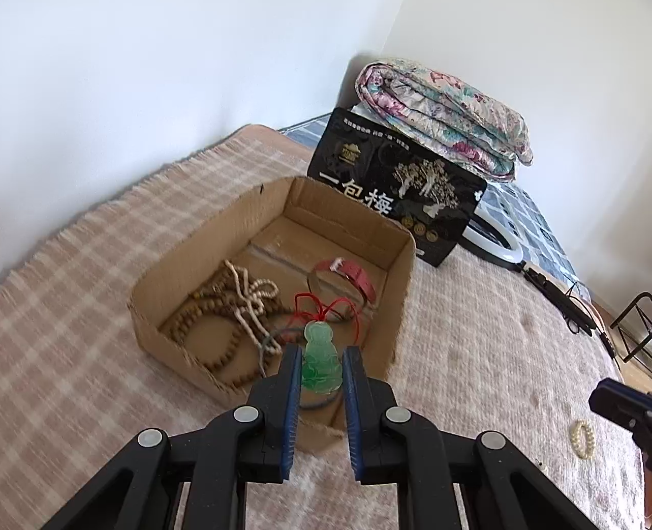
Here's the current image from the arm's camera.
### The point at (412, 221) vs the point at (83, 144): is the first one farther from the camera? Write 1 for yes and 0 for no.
1

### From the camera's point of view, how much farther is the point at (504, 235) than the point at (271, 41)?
~15.7 centimeters

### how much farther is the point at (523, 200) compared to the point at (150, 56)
~97.1 centimeters

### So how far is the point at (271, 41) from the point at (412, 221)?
~43.5 centimeters

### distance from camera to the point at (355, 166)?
~41.5 centimeters

